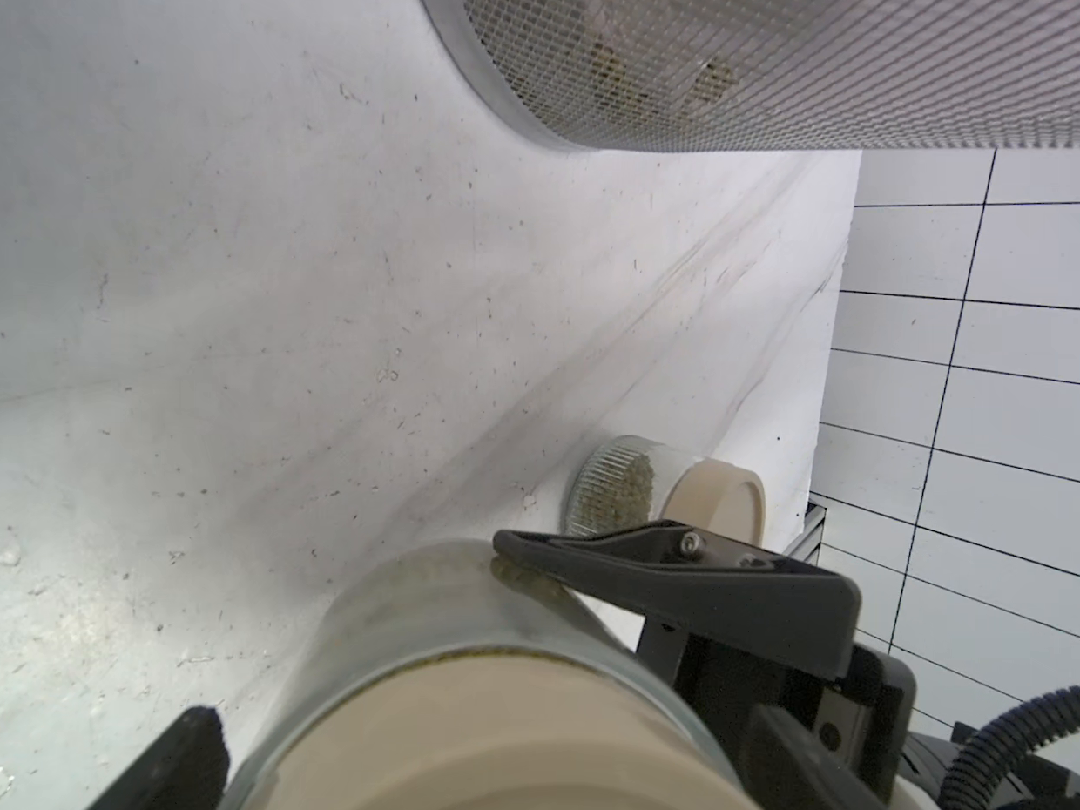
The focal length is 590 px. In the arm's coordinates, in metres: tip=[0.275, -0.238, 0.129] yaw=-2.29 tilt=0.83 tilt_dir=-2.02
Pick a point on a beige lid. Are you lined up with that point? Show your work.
Beige lid: pixel (715, 500)
Where the gripper would land if lowered vertically: (196, 516)
Offset right in the picture ~ 0.193 m
Offset up in the picture ~ -0.035 m (measured in the arm's xy plane; from this camera angle, the point appears above the landing spot)
Picture right, in the arm's axes = (cos(yaw), sin(yaw)) = (cos(-2.29), sin(-2.29)) = (-0.659, -0.752)
Picture up, in the arm's axes = (-sin(yaw), cos(yaw)) = (0.752, -0.659)
Move = offset right * picture right + offset up * picture up = 0.193 * (-0.659, -0.752) + (-0.035) * (0.752, -0.659) = (-0.154, -0.122) m
Target = tip + move = (0.275, -0.238) + (-0.154, -0.122) = (0.121, -0.360) m
Distance to move = sqrt((-0.154)**2 + (-0.122)**2) = 0.196 m
Lined up (within 0.02 m)? 0.196 >= 0.02, so no
